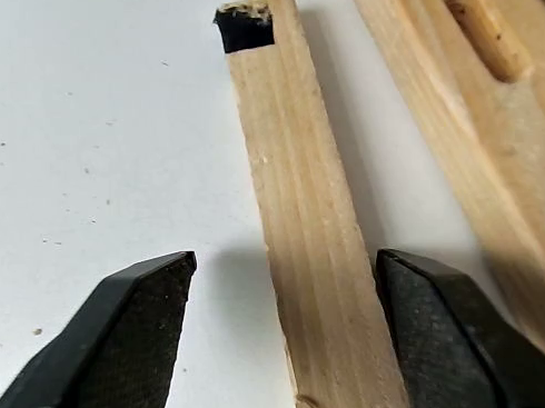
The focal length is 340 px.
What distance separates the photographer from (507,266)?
0.091m

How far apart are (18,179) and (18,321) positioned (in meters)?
0.051

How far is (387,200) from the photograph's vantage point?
11.3 centimetres

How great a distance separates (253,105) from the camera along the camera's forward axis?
11.2 centimetres

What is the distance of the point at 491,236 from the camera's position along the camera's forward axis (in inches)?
3.76

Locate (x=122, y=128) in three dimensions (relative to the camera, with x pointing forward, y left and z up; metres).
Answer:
(0.129, 0.055, 0.028)

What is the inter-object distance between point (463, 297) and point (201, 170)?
90 millimetres

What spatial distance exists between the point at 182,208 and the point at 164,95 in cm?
4.7

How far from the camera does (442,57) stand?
105 mm

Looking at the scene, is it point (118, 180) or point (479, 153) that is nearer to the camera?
point (479, 153)

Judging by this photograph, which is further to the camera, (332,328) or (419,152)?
(419,152)

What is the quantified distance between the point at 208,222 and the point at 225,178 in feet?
0.057

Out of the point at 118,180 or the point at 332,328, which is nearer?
the point at 332,328

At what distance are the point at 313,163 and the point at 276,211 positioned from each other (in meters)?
0.019

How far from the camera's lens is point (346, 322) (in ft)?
0.284

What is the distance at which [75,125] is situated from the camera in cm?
13.1

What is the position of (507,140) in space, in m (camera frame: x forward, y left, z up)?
(0.090, -0.062, 0.016)

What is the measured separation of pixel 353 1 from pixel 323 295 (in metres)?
0.122

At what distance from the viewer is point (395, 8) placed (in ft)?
0.386

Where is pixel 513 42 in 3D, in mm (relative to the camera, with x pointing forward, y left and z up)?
(104, -71, 48)

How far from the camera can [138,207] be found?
11.8 centimetres
